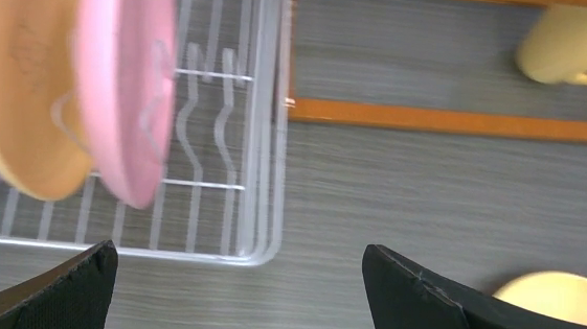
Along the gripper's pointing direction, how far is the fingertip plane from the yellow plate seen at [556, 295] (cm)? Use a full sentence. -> Projected onto the approach axis, the distance from the fingertips to the yellow plate seen at [556, 295] comes to 8.9 centimeters.
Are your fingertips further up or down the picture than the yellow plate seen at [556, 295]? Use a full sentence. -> In the picture, the fingertips appear further up.
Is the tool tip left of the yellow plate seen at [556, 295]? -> yep
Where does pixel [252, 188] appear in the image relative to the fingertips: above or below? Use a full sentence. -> In the image, pixel [252, 188] is above the fingertips.
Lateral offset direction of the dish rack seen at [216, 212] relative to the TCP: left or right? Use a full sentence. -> Aligning the TCP with the dish rack seen at [216, 212] requires a shift to the left.
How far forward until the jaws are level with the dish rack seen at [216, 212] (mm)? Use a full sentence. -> The along-axis distance from the fingertips to the dish rack seen at [216, 212] works out to 152 millimeters.
